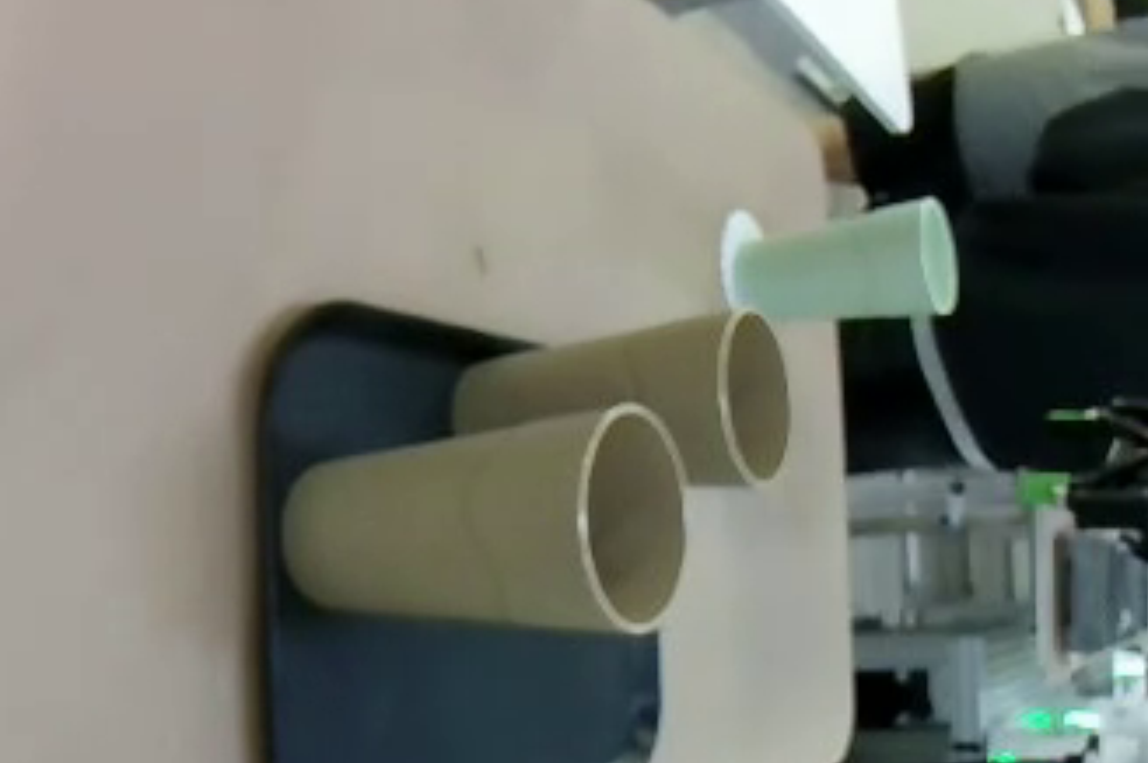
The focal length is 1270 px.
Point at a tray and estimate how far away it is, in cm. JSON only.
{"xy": [421, 736], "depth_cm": 61.0}
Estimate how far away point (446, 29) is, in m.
0.638
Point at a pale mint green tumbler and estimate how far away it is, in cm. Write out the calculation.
Position in the image: (887, 264)
Edges: (838, 222), (841, 316)
Span in the image = √((841 − 838)² + (316 − 222)²) = 94 px
Real span ≈ 7.1 cm
Depth = focal length × real span ÷ span in the image = 1270 × 7.1 ÷ 94 = 95.9 cm
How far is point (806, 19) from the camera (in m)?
1.116
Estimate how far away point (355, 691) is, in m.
0.569
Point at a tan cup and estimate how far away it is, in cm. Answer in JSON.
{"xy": [537, 526], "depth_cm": 45.7}
